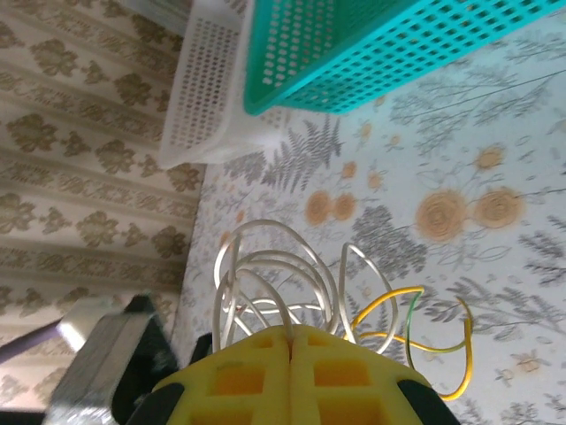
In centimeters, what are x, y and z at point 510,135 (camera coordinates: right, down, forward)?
(15.7, -5.4, 23.8)

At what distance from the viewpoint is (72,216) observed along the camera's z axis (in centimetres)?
61.6

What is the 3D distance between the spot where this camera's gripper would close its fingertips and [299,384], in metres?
0.031

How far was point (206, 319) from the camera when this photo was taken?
1.786 ft

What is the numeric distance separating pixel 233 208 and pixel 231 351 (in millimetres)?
485

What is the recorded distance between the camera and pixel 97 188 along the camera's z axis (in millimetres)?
641

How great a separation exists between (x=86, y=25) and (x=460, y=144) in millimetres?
693

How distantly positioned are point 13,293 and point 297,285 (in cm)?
49.8

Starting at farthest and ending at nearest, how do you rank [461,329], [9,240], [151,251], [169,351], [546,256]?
[151,251], [9,240], [461,329], [546,256], [169,351]

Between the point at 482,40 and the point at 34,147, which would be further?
the point at 34,147

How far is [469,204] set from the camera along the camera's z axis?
9.88 inches

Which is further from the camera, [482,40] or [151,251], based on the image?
[151,251]

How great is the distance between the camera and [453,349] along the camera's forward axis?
23.7 cm

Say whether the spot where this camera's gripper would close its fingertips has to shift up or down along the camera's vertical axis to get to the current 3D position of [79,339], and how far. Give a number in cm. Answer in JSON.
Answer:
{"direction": "down", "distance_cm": 2.0}

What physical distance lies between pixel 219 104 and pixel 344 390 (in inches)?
24.86

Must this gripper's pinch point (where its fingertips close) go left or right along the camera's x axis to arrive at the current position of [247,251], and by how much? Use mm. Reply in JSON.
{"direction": "left", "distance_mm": 56}

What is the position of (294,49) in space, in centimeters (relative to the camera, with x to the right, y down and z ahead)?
(1.0, -18.3, 38.6)

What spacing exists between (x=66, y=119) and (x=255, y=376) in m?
0.696

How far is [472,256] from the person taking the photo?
0.792 feet

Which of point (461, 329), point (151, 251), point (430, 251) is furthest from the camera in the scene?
point (151, 251)

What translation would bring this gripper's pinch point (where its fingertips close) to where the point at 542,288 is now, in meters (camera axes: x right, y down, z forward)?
(0.153, 0.010, 0.111)

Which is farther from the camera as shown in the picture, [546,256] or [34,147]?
[34,147]

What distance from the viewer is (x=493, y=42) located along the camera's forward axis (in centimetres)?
26.3

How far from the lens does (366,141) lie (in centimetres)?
34.9

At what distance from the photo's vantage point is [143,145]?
691mm

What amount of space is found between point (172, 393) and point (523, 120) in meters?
0.269

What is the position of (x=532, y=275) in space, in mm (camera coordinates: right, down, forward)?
(152, 39, 210)
